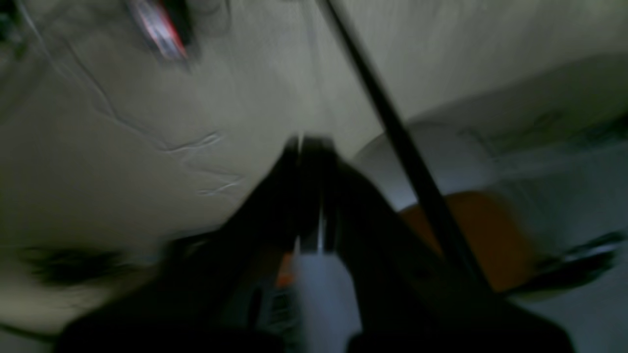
Camera-to-point (420,280) range?
[1] 6 cm
[2] 10 cm
Answer:
1
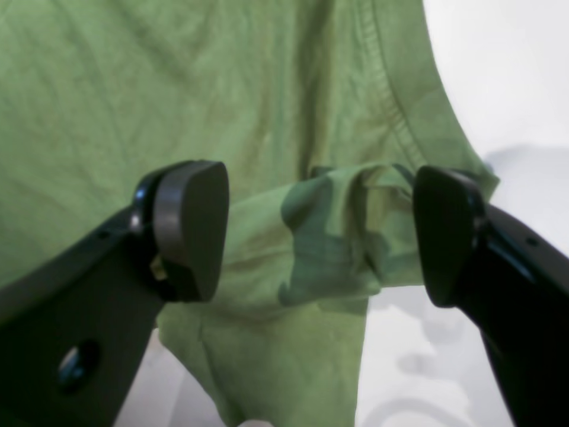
Camera-to-point (6,121) range?
[1] 140 cm
[2] 50 cm
[3] 84 cm
[4] 30 cm
Answer:
4
